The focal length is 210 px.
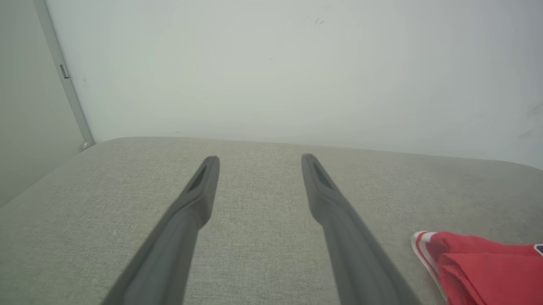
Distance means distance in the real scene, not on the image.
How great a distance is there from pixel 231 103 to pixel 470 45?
655 millimetres

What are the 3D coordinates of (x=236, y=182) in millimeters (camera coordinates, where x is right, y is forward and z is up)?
(-53, 327, -60)

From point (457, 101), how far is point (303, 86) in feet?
1.501

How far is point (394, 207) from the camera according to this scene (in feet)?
0.983

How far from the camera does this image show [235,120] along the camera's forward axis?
628 millimetres

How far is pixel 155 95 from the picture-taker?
0.598 meters

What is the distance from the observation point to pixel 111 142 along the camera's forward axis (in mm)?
453

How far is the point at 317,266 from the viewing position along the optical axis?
0.217 meters

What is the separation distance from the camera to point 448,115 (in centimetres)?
61.0

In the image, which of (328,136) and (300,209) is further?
(328,136)

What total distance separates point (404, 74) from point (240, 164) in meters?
0.505

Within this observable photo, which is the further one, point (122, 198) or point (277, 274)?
point (122, 198)

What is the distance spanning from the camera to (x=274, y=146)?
458 millimetres

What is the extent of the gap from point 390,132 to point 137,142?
68.3cm

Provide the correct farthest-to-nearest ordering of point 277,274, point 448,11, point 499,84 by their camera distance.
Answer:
point 499,84 > point 448,11 > point 277,274

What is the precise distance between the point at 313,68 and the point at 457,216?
0.432 metres

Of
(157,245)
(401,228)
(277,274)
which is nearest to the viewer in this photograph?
(157,245)

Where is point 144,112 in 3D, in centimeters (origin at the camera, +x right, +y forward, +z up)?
(-37.9, 62.4, 9.6)

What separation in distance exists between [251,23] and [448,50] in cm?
51.1

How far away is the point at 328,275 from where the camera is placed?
0.689 feet

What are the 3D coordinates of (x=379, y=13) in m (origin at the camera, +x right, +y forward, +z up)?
(0.262, 0.490, 0.314)

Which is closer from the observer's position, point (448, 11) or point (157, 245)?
point (157, 245)

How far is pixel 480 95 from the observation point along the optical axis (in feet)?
1.902
